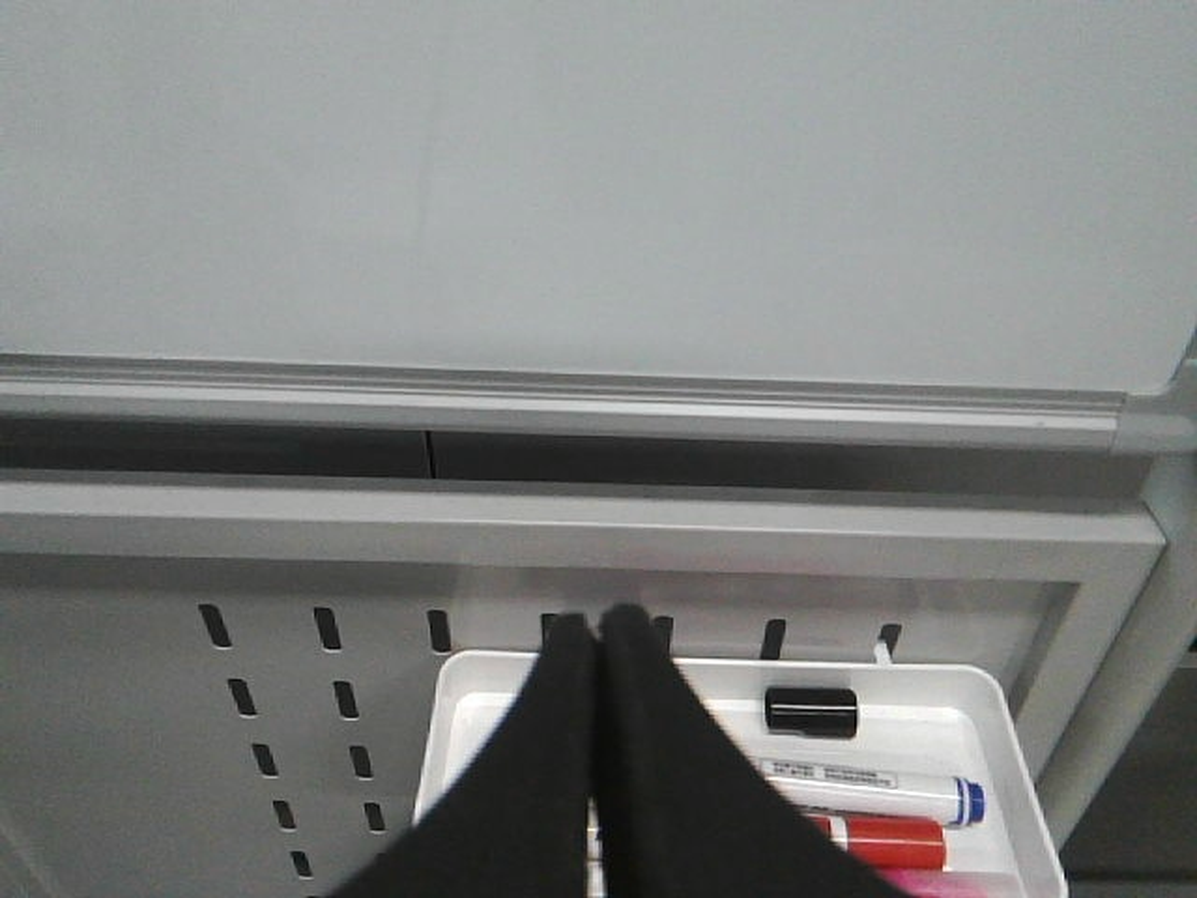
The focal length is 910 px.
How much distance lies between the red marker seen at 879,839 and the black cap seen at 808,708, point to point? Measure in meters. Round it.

Around 0.05 meters.

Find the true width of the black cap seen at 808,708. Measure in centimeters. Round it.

Probably around 2 centimeters.

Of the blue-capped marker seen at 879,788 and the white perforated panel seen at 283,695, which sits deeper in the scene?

The white perforated panel, by depth.

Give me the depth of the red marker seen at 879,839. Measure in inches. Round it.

I'd estimate 11 inches.

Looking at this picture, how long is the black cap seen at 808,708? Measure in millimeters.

I make the black cap seen at 808,708 about 32 millimeters.

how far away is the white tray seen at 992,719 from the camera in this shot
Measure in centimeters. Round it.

Depth: 33 centimeters.

